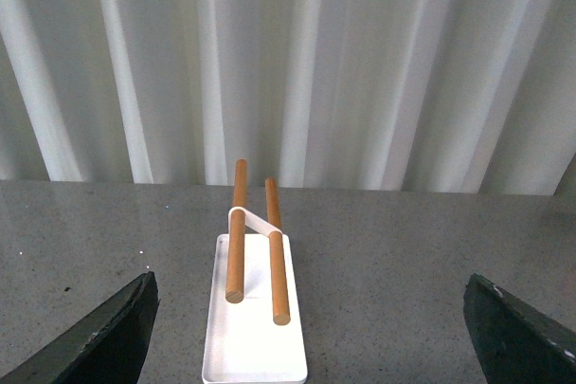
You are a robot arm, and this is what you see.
Prompt: vertical offset, wrist-cam image, gripper line to the white tray near [250, 351]
[m] Leave out the unit. Count down as positive.
Response: 0.263

Prompt: How much further along its pointing direction must the tool tip go to reach the level of the white tray near [250, 351], in m? Leave out the unit.
Response: 0.197

Prompt: For the next grasp on the white tray near [250, 351], shift left or shift right?
Response: left

